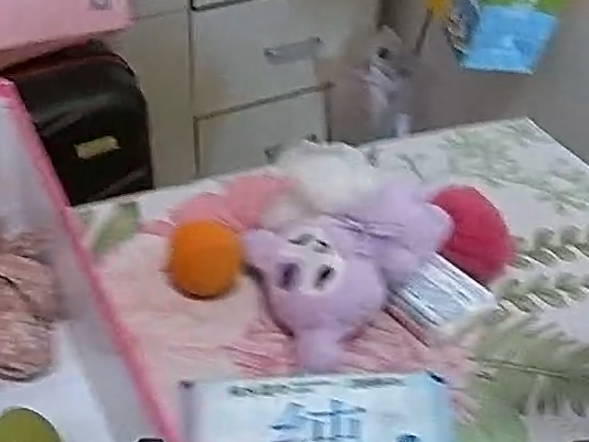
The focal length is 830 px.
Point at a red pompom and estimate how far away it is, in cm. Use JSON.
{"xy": [477, 230], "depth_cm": 46.8}
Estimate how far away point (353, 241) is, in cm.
42.8
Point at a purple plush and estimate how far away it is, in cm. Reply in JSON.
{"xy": [342, 267], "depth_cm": 42.2}
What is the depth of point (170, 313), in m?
0.441
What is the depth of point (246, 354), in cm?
42.3
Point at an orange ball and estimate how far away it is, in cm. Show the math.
Location: (206, 258)
Edge pixels: (204, 218), (204, 300)
Size in pixels = 300 - 218 = 82 px
Physical size: about 4.4 cm
Distance = focal length * physical size / size in pixels = 830 * 4.4 / 82 = 44.5 cm
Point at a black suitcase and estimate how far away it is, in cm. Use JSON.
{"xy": [94, 124], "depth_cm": 91.0}
